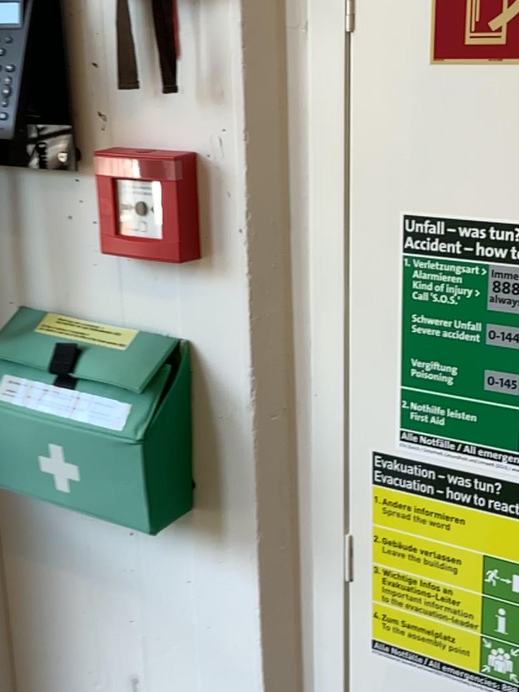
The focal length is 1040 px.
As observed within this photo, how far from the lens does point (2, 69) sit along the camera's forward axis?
1306 millimetres

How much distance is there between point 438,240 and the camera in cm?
116

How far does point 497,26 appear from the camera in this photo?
3.47 feet

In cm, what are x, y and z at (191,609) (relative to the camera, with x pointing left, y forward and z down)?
(10, 150, 37)

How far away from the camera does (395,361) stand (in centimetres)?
124

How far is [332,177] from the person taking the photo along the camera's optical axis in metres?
1.21

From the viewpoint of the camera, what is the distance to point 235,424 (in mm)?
1355

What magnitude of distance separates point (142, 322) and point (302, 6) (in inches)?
18.5

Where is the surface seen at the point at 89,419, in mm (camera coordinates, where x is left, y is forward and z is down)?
(221, 1363, 96)

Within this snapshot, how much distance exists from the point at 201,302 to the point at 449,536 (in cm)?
42

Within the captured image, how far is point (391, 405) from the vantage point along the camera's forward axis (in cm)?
126

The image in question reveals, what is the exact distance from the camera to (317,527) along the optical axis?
53.8 inches

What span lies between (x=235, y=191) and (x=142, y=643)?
0.72 metres

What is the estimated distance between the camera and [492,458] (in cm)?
120

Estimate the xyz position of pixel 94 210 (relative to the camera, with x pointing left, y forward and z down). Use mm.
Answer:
(221, 1395, -181)
